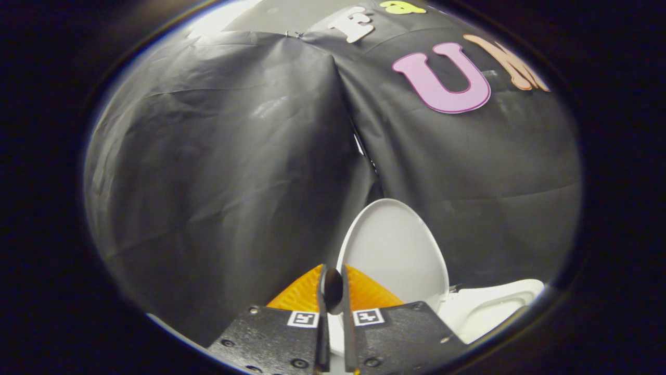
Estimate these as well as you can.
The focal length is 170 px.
The estimated depth of point (341, 71) from the camera is 0.550 m.
A straight line from point (378, 181) to point (299, 243) would be 0.322 m long.
The vector from point (341, 71) to point (238, 185) has a length of 0.678 m.
In camera coordinates, point (378, 181) has a depth of 0.511 m.
The distance from the camera to point (257, 235) is 0.275 m.
From the viewpoint of this photo, point (238, 185) is 0.289 m away.
The real-world distance between point (374, 122) and point (257, 235) is approximately 0.503 m.
The distance between the lens and point (299, 243) is 0.310 m.
